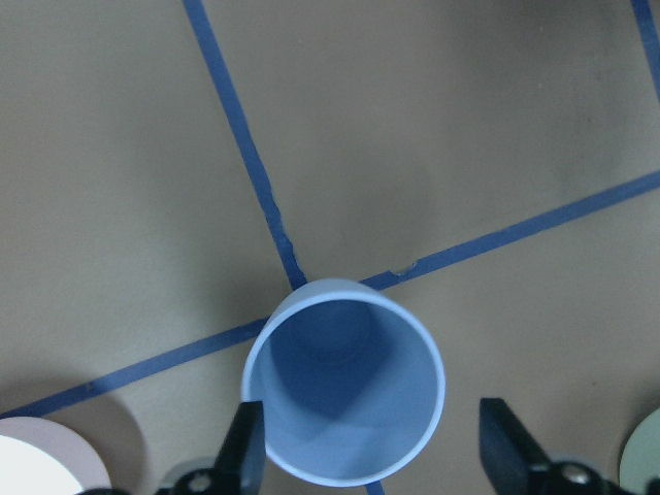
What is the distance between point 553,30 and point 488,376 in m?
0.219

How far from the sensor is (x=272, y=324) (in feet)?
0.649

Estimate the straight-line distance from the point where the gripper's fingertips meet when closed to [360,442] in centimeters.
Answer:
6.1

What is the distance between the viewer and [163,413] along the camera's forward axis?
11.87 inches

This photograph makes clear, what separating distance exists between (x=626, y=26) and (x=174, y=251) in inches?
12.16

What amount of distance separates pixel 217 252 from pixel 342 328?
9.1 cm

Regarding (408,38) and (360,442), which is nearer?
(360,442)

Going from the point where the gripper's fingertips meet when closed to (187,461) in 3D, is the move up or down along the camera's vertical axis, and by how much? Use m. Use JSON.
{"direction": "down", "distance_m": 0.079}

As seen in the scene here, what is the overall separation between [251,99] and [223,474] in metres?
0.221

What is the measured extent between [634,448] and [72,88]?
1.371 ft

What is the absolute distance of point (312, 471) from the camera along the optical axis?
0.626ft

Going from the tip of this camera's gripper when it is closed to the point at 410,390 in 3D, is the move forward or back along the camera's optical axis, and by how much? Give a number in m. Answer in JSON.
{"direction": "forward", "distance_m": 0.067}

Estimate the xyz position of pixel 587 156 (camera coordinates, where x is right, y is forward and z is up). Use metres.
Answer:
(0.158, 0.298, 0.057)

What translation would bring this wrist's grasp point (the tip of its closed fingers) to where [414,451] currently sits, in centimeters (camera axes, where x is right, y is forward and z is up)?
(2.1, 3.8, -2.7)

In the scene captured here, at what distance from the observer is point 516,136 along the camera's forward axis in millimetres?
294

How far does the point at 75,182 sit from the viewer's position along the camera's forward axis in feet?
0.936

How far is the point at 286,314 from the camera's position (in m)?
0.202

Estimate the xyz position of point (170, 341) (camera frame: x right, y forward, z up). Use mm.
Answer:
(-102, 298, -59)

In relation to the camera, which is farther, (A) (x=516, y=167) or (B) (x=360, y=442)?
(A) (x=516, y=167)

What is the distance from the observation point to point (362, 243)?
0.297m

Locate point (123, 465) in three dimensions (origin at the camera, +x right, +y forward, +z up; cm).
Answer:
(-13.5, 30.3, -14.0)

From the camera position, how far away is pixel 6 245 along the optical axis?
28.7cm

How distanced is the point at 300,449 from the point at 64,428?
180 mm

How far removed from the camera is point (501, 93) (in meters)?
0.291
